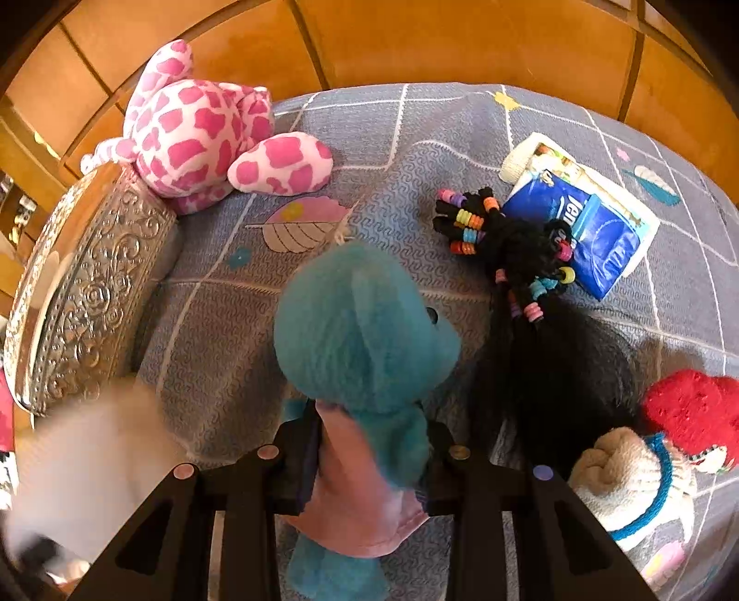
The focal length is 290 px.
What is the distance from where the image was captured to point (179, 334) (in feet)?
0.519

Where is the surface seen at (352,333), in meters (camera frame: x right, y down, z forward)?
(-0.003, 0.003, 0.080)

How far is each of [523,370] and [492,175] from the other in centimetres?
13.2

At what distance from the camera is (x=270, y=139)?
153 millimetres

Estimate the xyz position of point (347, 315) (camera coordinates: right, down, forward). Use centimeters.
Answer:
(-0.5, -0.2, 8.0)

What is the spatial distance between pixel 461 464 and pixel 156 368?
0.184 metres

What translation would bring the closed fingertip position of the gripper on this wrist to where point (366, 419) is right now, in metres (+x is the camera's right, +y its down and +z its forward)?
(0.000, -0.006, -0.043)

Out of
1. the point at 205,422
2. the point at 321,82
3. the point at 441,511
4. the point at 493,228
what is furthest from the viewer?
the point at 321,82

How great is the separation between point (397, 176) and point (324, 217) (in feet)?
0.177

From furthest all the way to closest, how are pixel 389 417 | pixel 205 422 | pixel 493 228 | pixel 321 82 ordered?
pixel 321 82, pixel 205 422, pixel 493 228, pixel 389 417

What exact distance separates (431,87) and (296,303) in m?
0.281

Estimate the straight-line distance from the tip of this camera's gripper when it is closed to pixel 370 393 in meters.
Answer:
0.048

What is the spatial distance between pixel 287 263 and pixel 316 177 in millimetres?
63

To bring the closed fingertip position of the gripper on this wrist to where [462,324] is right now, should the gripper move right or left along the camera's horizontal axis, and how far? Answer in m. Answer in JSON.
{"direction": "right", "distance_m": 0.046}

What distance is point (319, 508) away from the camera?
83 millimetres

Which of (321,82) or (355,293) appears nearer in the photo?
(355,293)

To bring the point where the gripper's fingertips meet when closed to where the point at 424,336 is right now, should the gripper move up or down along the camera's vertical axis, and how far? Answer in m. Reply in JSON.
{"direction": "up", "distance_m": 0.032}

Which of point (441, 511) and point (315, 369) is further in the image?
point (315, 369)

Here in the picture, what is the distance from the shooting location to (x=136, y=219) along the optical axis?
13.4 centimetres

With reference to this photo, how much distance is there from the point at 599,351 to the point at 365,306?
9.7 centimetres

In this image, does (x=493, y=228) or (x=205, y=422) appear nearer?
(x=493, y=228)

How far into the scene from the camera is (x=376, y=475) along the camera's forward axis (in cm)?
8.2

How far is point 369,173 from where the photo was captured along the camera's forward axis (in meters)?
0.178

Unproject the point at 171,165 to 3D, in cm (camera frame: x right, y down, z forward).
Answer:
(-11.8, -9.7, 12.5)

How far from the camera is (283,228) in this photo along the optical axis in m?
0.176

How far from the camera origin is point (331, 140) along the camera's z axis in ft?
0.661

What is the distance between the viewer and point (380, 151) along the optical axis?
185 millimetres
